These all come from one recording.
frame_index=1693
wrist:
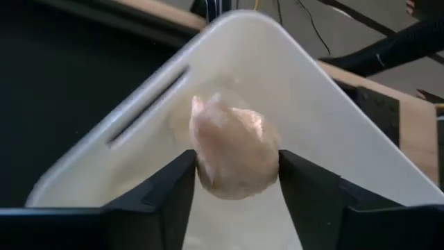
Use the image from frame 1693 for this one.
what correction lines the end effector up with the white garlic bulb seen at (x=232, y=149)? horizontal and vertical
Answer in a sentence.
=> Translate 5 mm to the left and 9 mm up.
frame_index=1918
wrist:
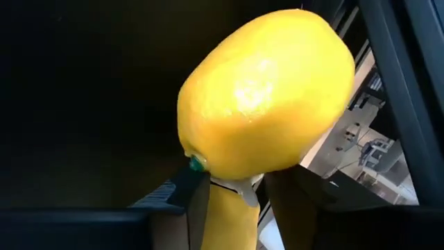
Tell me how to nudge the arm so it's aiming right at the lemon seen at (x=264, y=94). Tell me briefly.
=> About 2 mm to the right and 41 mm up.
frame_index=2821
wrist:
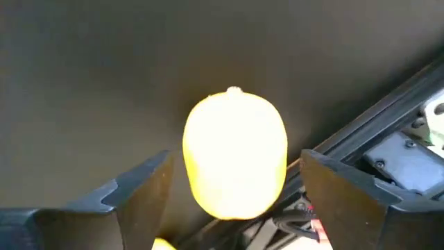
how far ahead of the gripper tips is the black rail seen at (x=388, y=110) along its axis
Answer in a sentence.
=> The black rail seen at (x=388, y=110) is 57 mm ahead.
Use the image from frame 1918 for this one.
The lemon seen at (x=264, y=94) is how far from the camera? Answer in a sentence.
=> The depth is 64 mm.
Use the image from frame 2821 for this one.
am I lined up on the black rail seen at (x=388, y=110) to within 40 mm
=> No
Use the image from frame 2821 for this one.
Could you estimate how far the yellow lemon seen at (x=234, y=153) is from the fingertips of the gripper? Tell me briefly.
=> Something like 14 mm.
